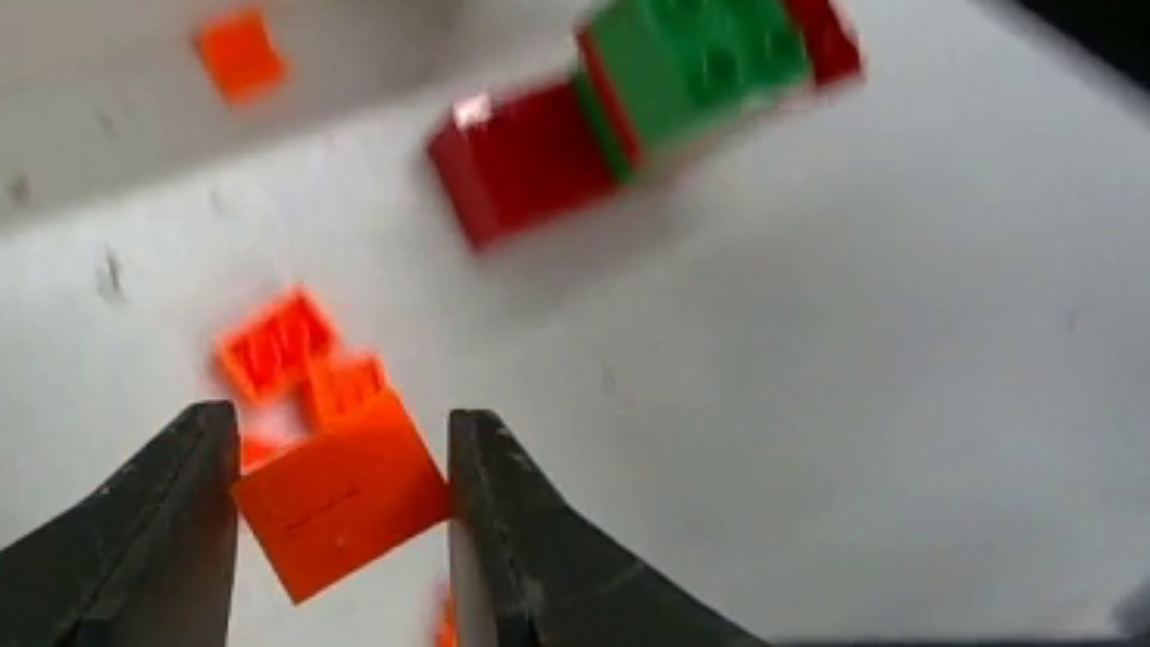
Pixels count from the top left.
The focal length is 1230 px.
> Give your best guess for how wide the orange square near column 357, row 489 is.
22 millimetres
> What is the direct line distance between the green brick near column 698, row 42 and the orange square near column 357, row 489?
130 millimetres
